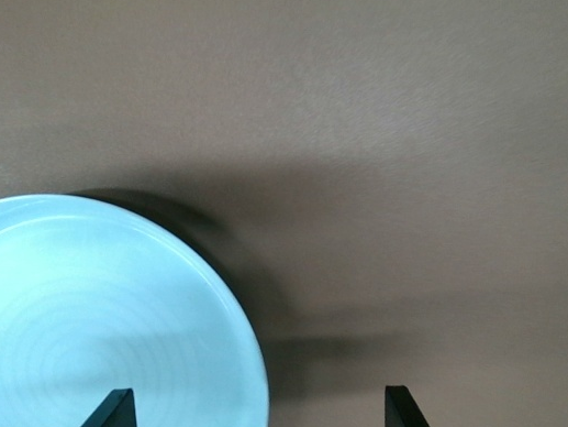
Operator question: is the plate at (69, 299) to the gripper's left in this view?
Yes.
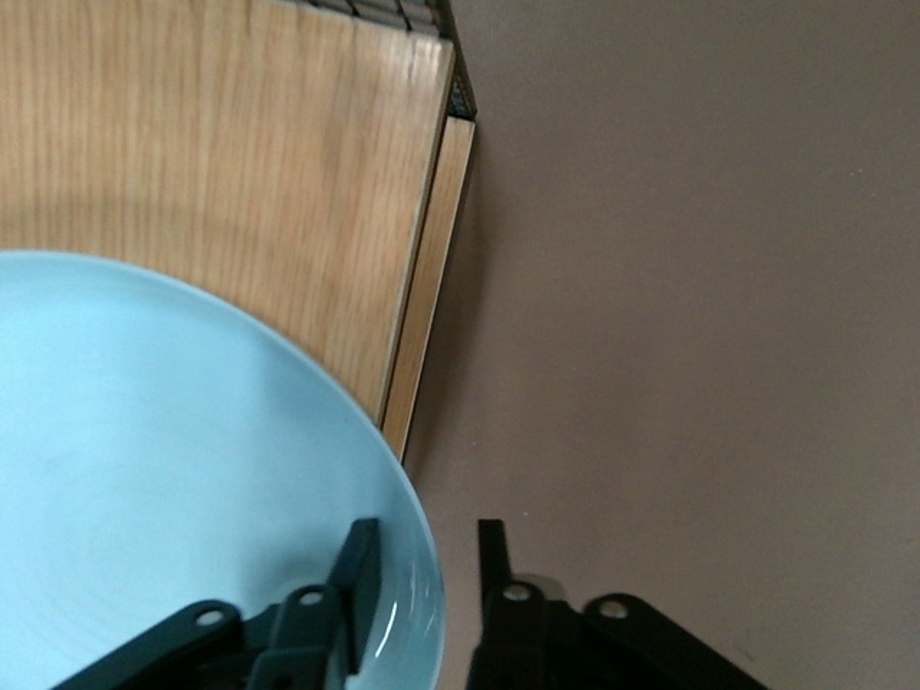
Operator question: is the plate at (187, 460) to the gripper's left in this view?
Yes.
